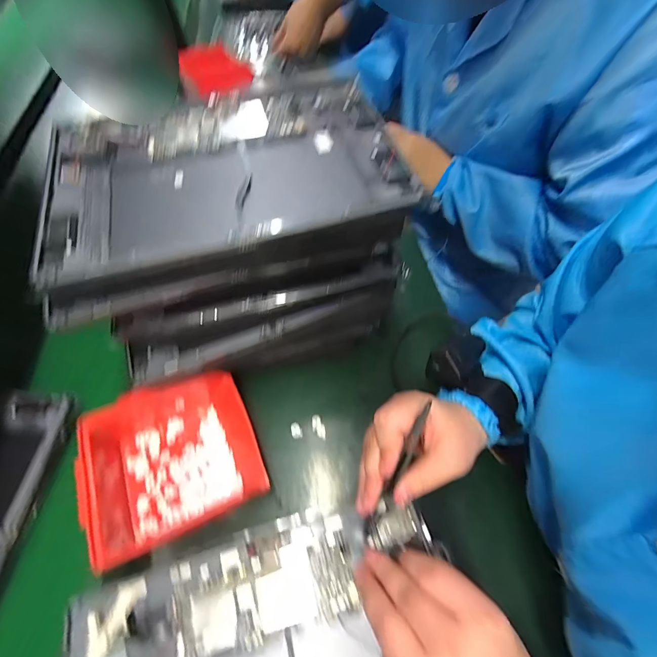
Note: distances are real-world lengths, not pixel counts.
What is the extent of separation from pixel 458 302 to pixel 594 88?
15.28 inches

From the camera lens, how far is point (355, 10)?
655mm

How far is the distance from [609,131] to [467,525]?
1.347 ft

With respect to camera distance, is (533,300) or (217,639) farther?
(533,300)

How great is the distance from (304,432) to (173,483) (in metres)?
0.133

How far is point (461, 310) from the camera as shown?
26.53 inches

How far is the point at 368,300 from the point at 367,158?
0.121 metres

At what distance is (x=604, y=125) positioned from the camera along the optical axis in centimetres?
33.4

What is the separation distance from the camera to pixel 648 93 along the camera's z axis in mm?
307

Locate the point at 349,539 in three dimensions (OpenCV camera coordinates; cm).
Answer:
(1.6, 16.2, 25.7)

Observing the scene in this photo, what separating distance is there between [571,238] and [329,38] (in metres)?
0.731

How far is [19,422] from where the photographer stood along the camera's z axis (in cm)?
35.0

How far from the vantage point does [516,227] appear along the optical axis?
0.452 metres

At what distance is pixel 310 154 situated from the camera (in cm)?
26.7

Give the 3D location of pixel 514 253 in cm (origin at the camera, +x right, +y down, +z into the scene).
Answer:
(26.0, -10.6, 47.2)

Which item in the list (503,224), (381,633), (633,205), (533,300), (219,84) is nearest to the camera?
(381,633)

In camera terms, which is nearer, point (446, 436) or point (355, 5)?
point (446, 436)

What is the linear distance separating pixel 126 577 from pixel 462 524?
286 mm

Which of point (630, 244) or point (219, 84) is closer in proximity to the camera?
point (630, 244)

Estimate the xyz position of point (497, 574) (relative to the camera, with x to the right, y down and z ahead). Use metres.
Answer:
(0.149, 0.217, 0.296)

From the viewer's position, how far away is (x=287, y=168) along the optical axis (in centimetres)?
26.1

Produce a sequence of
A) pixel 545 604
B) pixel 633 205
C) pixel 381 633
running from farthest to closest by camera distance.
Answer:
1. pixel 545 604
2. pixel 633 205
3. pixel 381 633

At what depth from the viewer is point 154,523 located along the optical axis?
30.7 centimetres
